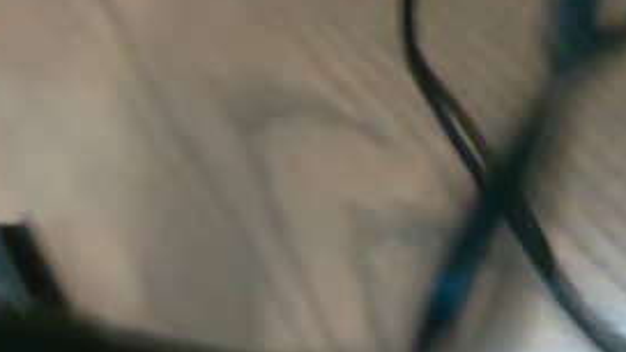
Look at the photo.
I'd like to know which is nearer the camera: the point at (403, 90) or the point at (17, 210).
It's the point at (403, 90).
depth check: the point at (21, 19) beyond the point at (528, 155)? (Y/N)
Y
Estimate depth: the point at (286, 215). Report lengths in cm.
The point at (286, 215) sits about 31.9 cm away.
Which is nearer in depth, the point at (178, 171) or the point at (599, 67)?
The nearer one is the point at (599, 67).
Distance of the point at (286, 215) relative to the point at (21, 19) in cm?
approx 30.9 cm
How distant is the point at (403, 90) from the point at (178, 171) in cm?
~14.3 cm
